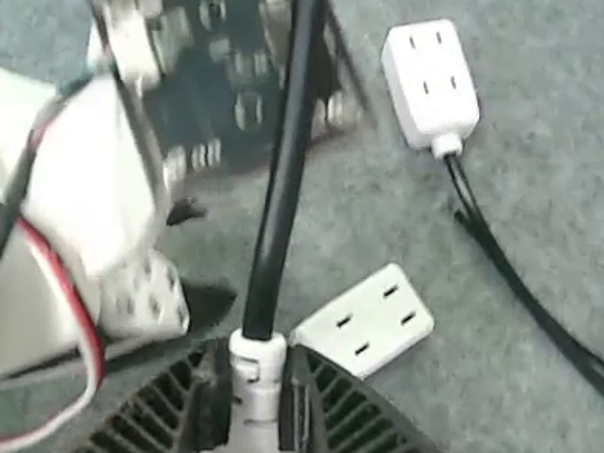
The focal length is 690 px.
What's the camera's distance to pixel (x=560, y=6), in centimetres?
33.8 centimetres
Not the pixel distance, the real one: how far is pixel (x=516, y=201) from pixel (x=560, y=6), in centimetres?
10.4 centimetres
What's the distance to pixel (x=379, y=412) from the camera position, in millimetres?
109 millimetres
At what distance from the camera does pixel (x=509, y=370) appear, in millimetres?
280 millimetres
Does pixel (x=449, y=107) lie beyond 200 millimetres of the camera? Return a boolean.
true
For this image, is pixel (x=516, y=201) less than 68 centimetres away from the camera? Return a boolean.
true
